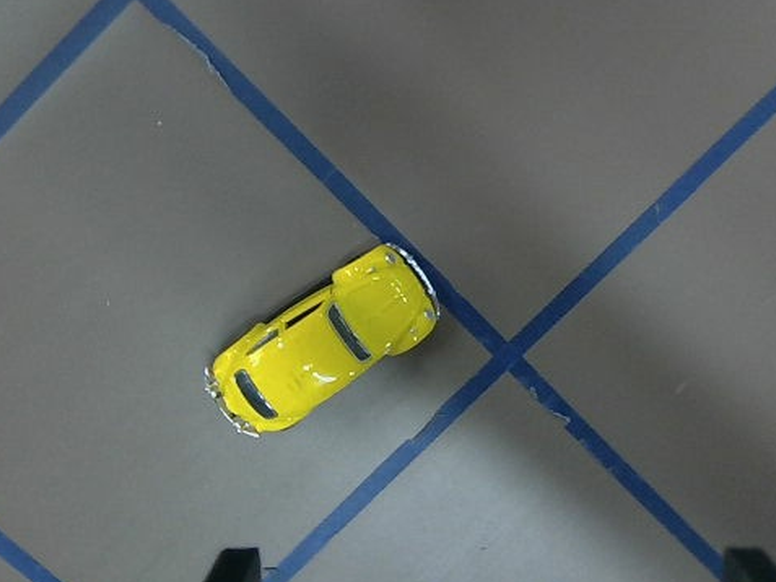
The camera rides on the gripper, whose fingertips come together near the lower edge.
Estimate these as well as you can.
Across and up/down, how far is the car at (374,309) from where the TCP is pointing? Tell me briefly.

Move 3.6 cm to the left and 3.3 cm up.

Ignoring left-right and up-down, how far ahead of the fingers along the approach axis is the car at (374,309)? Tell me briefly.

17.5 cm forward.

